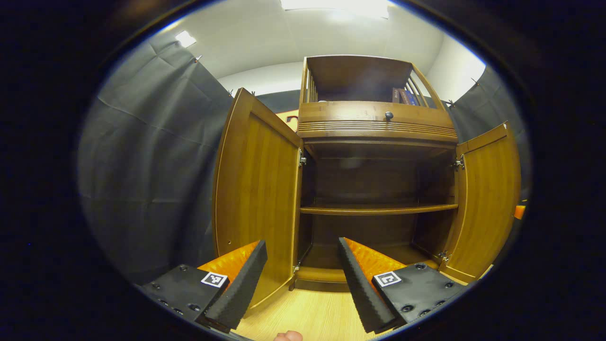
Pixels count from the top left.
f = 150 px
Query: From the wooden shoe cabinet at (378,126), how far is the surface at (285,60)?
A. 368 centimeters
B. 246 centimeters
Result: B
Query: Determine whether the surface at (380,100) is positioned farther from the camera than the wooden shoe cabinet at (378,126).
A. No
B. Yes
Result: B
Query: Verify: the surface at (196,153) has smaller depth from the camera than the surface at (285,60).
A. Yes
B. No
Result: A
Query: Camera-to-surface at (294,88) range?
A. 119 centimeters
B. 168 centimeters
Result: A
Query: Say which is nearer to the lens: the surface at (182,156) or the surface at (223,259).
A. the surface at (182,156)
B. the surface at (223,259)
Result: B
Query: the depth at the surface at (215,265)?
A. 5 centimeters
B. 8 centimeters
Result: B
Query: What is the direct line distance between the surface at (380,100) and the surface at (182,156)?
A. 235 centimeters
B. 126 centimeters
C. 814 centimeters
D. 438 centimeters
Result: B
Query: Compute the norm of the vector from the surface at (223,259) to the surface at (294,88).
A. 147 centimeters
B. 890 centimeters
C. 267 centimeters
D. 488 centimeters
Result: A
